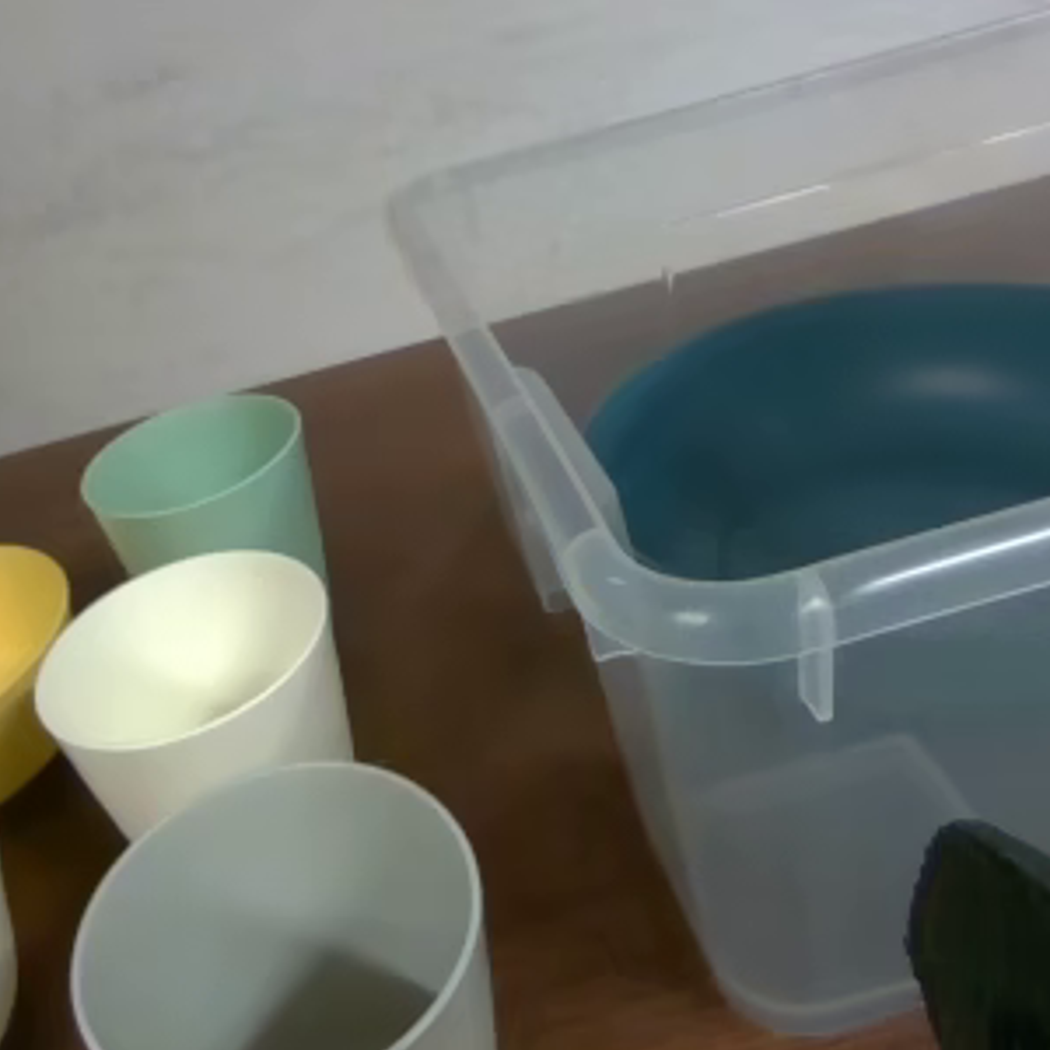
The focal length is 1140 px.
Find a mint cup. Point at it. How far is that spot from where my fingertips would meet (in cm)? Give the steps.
Where the fingertips would meet: at (374, 891), depth ≈ 9.5 cm
Mint cup: at (197, 453), depth ≈ 40.1 cm
Ahead = object depth − fingertip depth = 40.1 − 9.5 = 30.6 cm
Right of the fingertips ≈ -6.5 cm
Down from the fingertips ≈ -4.7 cm
Total distance = √(ahead² + right² + down²) = √(30.6² + (-6.5)² + (-4.7)²) = 31.6 cm
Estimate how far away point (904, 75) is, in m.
0.398
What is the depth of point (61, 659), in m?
0.295
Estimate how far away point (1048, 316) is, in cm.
37.3
